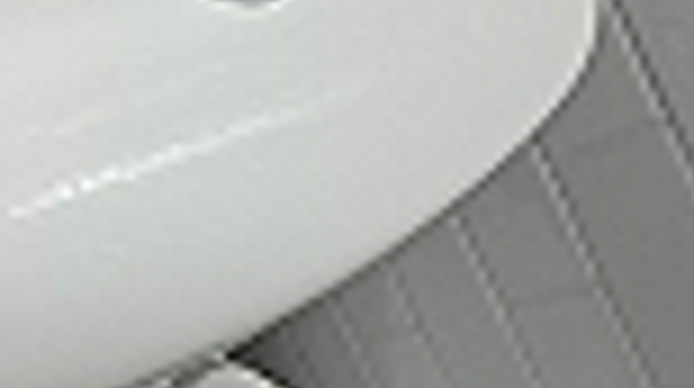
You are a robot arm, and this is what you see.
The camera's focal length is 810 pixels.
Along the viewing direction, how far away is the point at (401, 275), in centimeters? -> approx. 60.6 centimeters
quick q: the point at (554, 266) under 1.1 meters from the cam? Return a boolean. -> true
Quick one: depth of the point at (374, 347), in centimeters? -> approx. 64.9 centimeters
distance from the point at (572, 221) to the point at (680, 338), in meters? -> approx. 0.090 meters
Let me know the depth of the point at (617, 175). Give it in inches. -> approx. 18.5 inches
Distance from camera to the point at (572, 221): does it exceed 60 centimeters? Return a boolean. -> false
